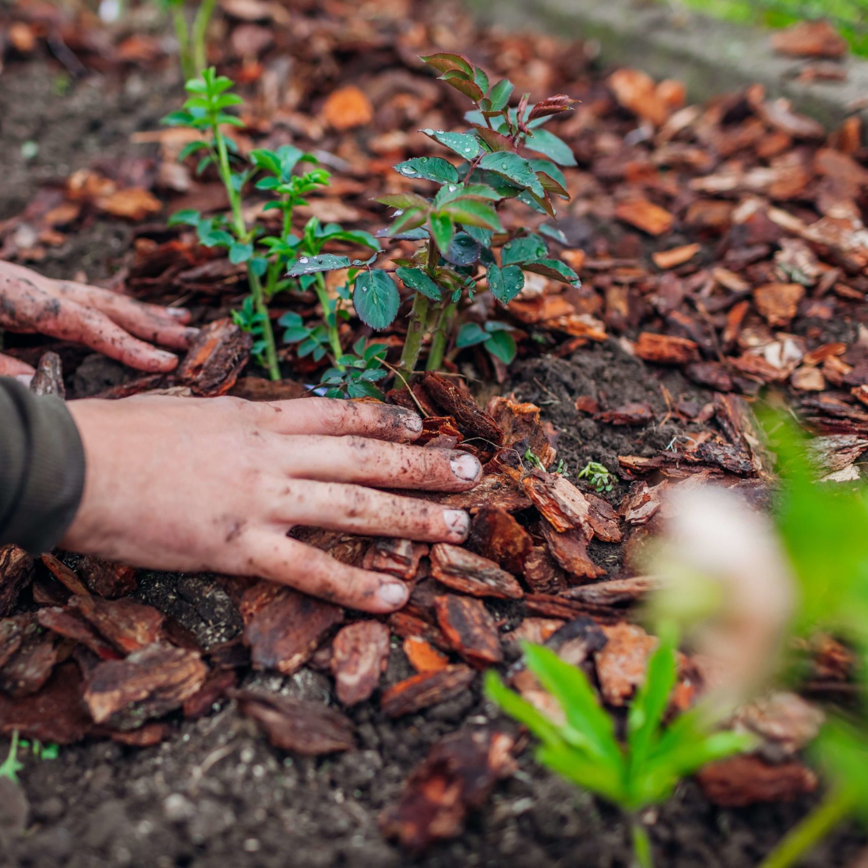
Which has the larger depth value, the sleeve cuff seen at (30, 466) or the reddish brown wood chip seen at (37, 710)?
reddish brown wood chip
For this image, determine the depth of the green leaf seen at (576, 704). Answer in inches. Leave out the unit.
12.5
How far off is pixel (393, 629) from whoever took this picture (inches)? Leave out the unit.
16.1
